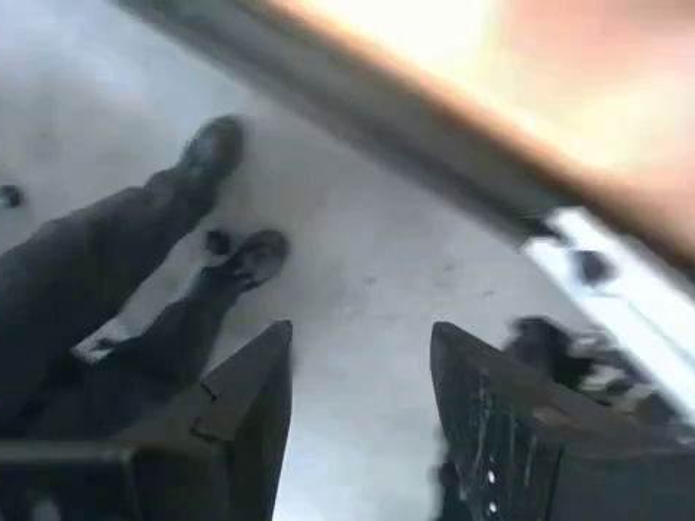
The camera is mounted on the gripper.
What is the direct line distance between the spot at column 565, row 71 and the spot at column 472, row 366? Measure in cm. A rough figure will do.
It comes to 10 centimeters.

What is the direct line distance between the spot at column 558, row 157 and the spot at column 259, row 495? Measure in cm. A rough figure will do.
It comes to 13 centimeters.

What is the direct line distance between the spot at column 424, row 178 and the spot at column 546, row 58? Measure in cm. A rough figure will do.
It comes to 5 centimeters.

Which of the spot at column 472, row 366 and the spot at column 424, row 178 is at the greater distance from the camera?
My answer is the spot at column 424, row 178.

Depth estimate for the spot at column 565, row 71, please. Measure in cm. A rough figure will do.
13 centimeters.

